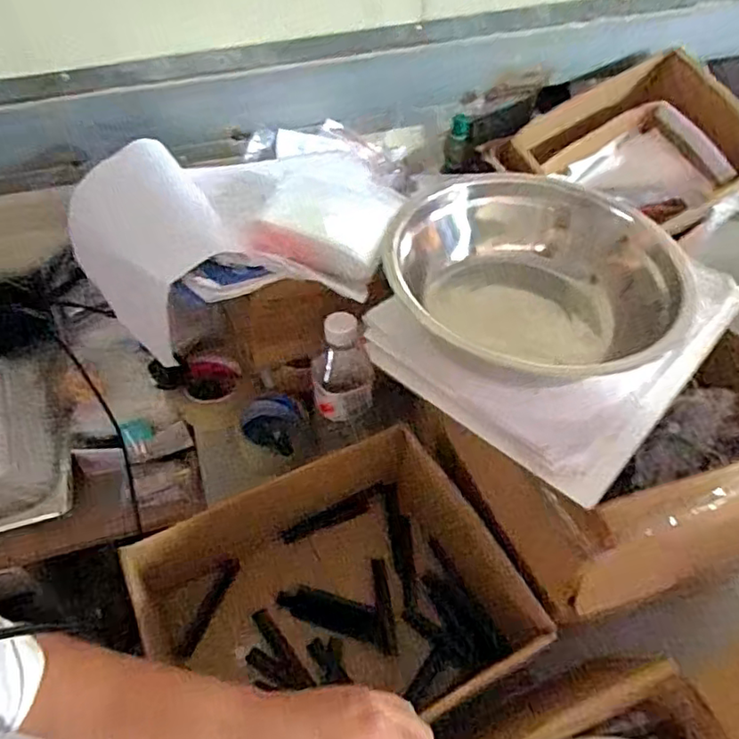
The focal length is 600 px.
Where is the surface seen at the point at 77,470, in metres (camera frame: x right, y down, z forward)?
(-0.390, 0.135, 0.777)

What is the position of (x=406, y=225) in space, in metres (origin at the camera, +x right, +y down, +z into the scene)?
(0.032, -0.129, 0.536)

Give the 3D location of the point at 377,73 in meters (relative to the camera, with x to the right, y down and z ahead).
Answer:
(0.010, -0.379, 0.763)

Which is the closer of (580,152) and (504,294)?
(504,294)

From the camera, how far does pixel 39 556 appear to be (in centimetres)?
73.0

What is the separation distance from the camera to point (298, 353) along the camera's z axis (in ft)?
2.214

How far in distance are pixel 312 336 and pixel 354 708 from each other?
0.382 meters

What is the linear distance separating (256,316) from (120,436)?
0.297m

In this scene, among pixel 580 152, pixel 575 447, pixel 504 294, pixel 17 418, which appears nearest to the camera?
pixel 575 447

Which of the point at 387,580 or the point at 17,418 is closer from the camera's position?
the point at 387,580

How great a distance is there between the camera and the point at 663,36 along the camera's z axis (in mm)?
860

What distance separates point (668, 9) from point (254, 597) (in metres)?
0.914

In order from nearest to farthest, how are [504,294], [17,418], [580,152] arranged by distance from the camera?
[504,294], [17,418], [580,152]

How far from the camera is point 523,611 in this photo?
1.984 feet

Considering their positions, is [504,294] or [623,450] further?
[504,294]

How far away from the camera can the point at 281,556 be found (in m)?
0.659

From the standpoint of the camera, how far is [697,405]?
575mm

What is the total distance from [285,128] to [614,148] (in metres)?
0.471

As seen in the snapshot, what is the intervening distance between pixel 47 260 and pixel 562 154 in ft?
2.428

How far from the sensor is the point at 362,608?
631mm

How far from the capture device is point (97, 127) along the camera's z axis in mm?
712

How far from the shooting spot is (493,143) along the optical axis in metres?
0.810

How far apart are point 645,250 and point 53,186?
0.692 m
